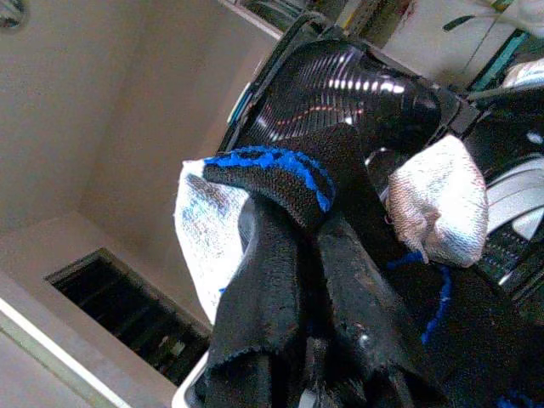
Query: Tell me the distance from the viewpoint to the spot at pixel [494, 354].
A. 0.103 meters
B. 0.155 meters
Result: A.
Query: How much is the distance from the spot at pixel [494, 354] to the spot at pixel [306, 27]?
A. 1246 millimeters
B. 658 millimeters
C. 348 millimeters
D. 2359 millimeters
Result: B.
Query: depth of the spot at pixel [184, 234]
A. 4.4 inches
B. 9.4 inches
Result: A.
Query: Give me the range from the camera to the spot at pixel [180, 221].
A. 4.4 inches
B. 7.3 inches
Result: A.
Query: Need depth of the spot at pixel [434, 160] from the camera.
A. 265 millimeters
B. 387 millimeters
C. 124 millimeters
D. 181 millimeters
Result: C.
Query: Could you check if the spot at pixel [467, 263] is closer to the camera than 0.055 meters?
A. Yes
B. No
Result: B.
